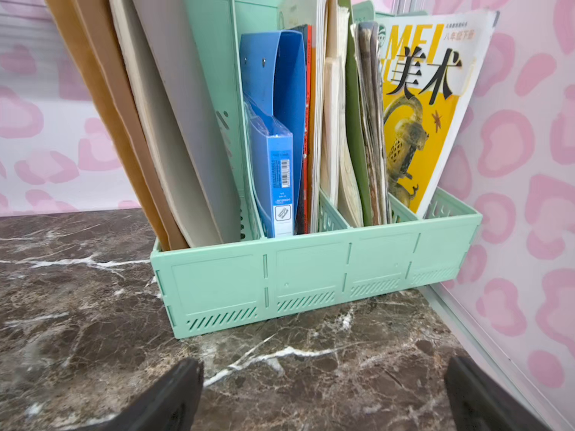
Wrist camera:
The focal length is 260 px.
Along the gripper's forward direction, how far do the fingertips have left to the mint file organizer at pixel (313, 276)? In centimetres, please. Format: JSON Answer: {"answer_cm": 13.7}
